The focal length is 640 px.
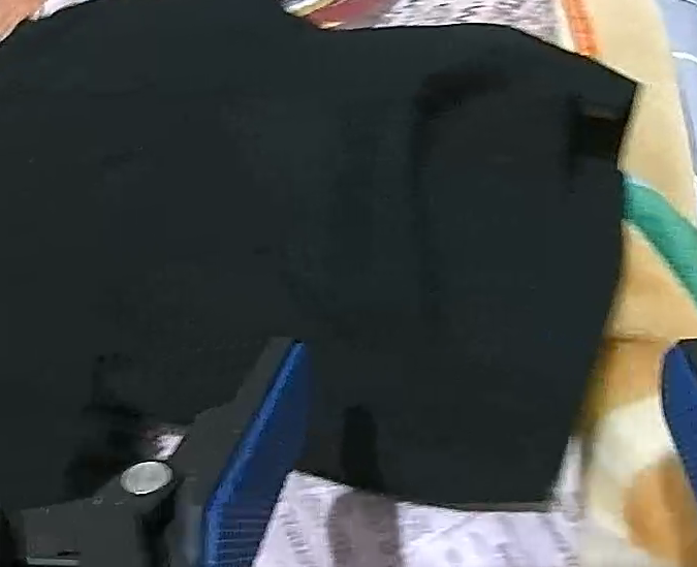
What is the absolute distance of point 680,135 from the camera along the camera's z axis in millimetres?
266

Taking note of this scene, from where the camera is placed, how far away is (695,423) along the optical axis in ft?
0.293

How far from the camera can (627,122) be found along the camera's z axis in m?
0.194

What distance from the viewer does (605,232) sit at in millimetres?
176

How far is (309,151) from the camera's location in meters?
0.201

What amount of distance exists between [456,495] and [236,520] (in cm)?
7.8

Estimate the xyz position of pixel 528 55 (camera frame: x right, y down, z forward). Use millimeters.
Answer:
(60, -78, 202)

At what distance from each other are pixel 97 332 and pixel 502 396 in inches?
4.85

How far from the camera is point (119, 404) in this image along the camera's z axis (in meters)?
0.176

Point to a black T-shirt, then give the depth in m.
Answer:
(214,172), 0.209 m

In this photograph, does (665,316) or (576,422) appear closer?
(576,422)

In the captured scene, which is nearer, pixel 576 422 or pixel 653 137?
pixel 576 422

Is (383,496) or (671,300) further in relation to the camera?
(671,300)

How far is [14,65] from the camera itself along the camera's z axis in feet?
0.972

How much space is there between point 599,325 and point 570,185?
49 millimetres

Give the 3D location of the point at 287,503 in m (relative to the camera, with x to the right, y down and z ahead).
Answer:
(-0.017, 0.056, 0.156)

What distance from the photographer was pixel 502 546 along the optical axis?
13.6 cm

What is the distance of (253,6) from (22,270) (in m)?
0.143
